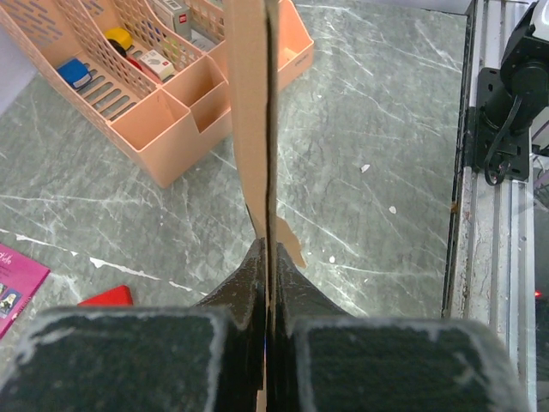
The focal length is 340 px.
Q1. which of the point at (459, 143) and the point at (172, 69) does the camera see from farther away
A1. The point at (172, 69).

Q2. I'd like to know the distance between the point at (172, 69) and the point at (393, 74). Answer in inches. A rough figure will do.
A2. 14 inches.

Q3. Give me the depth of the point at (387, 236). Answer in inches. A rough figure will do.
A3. 17 inches.

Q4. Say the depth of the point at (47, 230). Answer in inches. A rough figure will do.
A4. 18 inches.

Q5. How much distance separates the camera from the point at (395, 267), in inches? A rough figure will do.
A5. 16 inches.

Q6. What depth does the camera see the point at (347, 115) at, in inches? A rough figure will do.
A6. 20 inches.

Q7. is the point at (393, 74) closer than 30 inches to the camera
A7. Yes.

